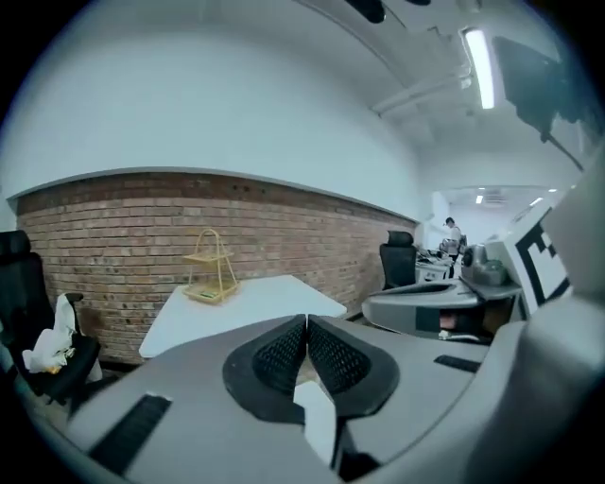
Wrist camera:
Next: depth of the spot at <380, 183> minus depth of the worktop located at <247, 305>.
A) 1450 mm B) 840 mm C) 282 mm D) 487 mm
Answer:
B
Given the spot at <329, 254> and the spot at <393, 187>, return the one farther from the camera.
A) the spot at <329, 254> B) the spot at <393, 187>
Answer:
B
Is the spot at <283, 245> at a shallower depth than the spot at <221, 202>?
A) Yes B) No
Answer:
B
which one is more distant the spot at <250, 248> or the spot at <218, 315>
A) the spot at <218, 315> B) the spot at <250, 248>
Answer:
B
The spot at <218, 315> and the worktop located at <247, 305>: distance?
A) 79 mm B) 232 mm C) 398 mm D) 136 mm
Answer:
D
